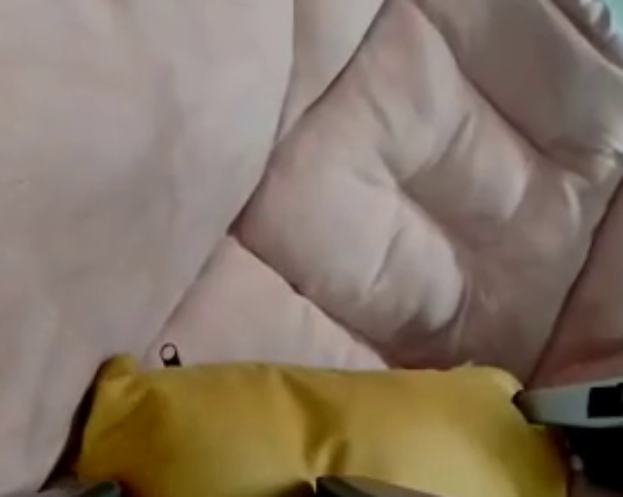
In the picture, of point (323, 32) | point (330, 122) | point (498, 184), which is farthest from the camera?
point (498, 184)

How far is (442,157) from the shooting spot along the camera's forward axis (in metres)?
0.338

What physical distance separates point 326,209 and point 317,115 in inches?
3.26

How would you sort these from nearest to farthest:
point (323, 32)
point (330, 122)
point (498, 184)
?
point (323, 32) < point (330, 122) < point (498, 184)

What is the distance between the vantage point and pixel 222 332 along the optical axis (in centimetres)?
20.0

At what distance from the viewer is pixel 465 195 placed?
35.1 centimetres

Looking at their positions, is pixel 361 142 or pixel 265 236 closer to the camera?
pixel 265 236

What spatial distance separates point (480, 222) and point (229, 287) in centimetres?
27.0

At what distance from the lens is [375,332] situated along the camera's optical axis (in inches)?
12.64

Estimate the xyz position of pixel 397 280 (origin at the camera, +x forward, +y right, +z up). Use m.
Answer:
(0.320, 0.080, -0.028)

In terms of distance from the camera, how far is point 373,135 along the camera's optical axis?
31.2 centimetres

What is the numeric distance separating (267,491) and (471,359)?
319 millimetres

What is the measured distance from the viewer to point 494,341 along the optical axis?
0.339m

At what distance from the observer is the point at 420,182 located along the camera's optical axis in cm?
34.4

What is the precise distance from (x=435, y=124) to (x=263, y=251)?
0.204m

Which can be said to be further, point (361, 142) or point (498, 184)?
point (498, 184)

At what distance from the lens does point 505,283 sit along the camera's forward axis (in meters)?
0.352

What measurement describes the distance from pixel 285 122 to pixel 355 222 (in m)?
0.102

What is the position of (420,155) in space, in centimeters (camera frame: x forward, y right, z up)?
(33.1, 10.3, 8.8)

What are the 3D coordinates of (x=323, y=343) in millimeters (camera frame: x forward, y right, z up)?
(274, 12, -77)

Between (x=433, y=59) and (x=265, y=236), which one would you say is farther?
(x=433, y=59)

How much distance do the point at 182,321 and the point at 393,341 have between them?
21.9 cm

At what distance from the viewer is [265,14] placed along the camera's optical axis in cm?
16.2
